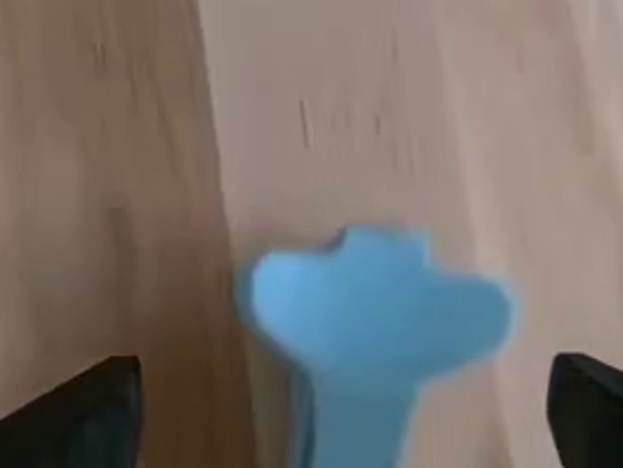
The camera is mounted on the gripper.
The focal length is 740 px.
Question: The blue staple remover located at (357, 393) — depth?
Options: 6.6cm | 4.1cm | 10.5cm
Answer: 10.5cm

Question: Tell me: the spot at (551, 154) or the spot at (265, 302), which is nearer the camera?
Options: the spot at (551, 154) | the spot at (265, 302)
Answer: the spot at (265, 302)

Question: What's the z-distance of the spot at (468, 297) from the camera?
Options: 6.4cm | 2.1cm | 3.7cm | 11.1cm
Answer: 11.1cm

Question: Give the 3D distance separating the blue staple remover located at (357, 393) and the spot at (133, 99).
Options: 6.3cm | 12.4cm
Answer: 6.3cm

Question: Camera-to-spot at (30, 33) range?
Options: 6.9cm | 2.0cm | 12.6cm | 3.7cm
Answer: 12.6cm

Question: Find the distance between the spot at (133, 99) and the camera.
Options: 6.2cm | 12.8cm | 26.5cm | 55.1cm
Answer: 12.8cm

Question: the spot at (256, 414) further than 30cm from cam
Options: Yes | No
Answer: No

